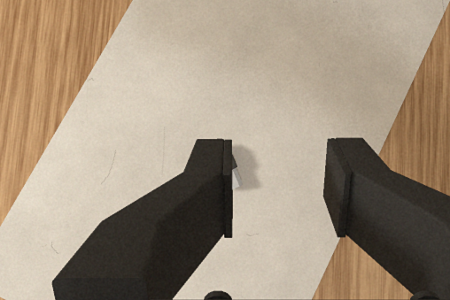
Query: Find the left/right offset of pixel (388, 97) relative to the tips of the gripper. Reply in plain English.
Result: About 12.1cm to the right, I think.
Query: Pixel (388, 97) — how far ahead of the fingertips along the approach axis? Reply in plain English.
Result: Pixel (388, 97): 24.5cm.
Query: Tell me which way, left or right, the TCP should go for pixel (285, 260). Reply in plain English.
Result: The answer is right.
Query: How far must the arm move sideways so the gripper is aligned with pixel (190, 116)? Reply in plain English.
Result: 5.0cm to the left or so.
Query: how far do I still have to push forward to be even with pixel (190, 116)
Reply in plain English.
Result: 22.1cm more.
